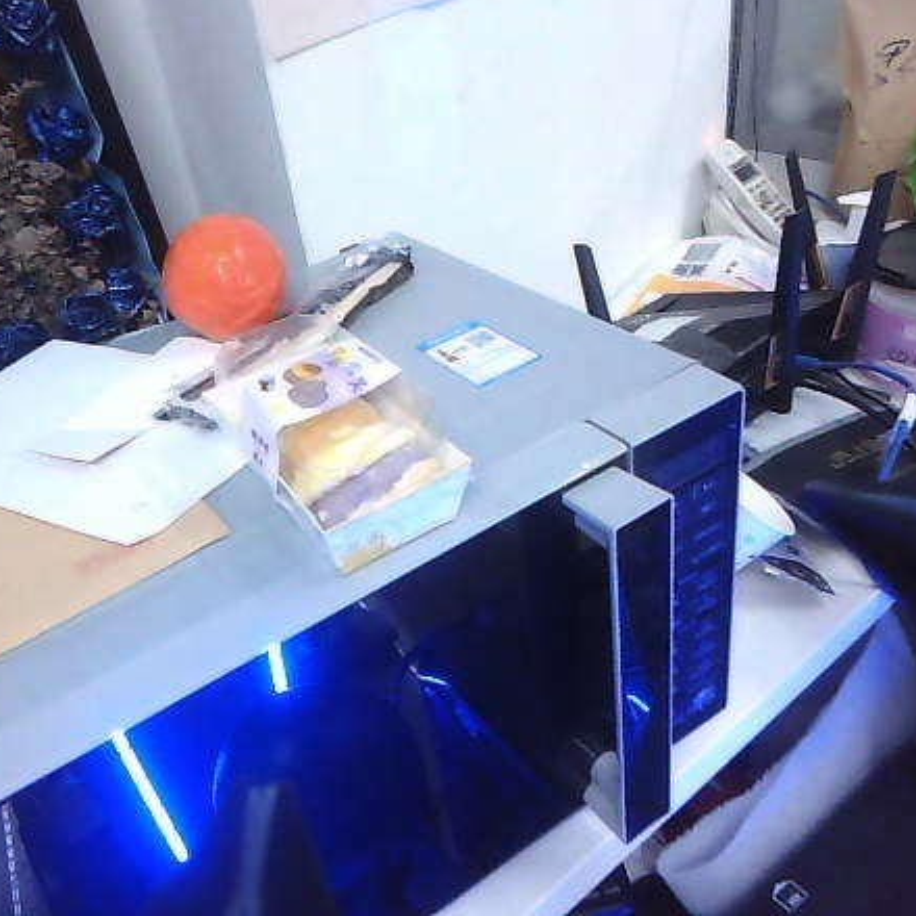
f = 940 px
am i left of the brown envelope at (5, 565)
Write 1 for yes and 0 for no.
0

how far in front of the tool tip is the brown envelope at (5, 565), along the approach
290 mm

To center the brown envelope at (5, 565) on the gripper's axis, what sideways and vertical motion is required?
left: 157 mm, down: 197 mm

